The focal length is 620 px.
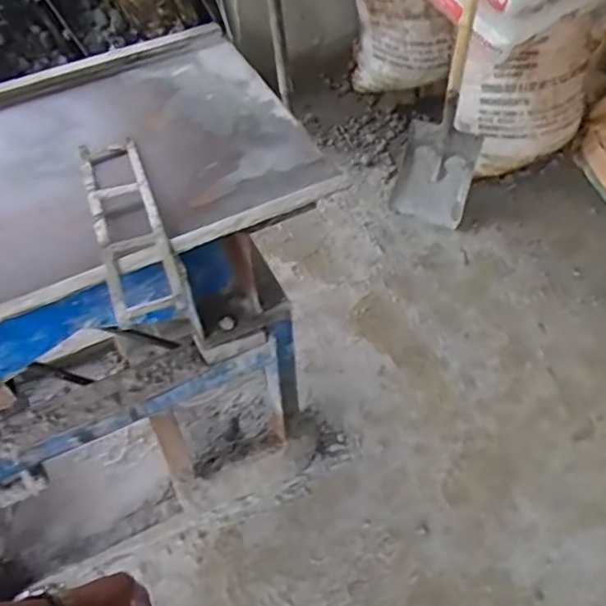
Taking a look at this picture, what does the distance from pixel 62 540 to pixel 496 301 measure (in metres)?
1.33

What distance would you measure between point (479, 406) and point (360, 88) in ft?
4.42

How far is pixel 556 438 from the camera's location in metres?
1.59

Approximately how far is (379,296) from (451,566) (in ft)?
2.58

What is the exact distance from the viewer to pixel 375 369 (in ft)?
5.63

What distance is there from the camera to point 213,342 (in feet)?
3.32

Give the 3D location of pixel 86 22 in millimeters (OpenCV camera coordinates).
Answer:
(-836, -1084, 2411)

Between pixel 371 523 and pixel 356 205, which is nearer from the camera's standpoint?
pixel 371 523

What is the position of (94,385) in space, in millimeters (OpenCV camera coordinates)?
(-338, 133, 1009)

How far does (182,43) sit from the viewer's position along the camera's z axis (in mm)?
1150

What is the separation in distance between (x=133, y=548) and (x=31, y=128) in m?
0.93

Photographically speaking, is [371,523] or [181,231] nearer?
[181,231]

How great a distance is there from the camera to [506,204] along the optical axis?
2.13 metres

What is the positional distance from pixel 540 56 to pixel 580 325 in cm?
83.4

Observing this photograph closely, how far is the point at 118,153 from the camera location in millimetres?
982

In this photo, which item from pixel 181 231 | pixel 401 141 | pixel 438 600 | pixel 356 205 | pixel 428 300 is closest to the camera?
pixel 181 231

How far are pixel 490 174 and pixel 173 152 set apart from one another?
4.853ft

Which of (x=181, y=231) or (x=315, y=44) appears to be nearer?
(x=181, y=231)

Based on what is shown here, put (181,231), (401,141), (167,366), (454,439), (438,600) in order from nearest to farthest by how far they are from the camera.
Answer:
(181,231) → (167,366) → (438,600) → (454,439) → (401,141)

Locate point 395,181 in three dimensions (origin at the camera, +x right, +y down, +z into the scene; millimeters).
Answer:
(318, -419, 2144)

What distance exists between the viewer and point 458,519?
1.46 metres

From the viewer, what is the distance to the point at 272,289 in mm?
1075

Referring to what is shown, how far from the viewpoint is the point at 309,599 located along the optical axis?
4.505 feet
